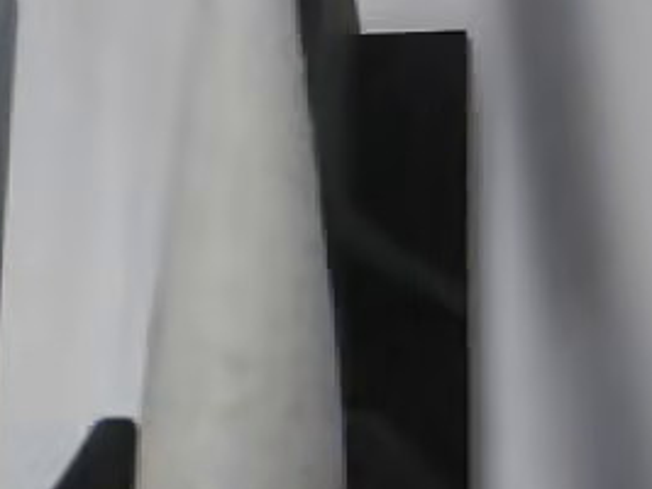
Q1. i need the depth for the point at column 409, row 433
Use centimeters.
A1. 32.0 centimeters

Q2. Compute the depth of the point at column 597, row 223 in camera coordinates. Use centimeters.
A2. 32.9 centimeters

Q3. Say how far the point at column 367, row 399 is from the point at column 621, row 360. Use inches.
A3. 2.7 inches

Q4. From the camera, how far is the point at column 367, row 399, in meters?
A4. 0.322 meters

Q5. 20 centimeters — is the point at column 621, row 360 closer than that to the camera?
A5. no

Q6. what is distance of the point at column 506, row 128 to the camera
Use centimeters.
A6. 33.6 centimeters

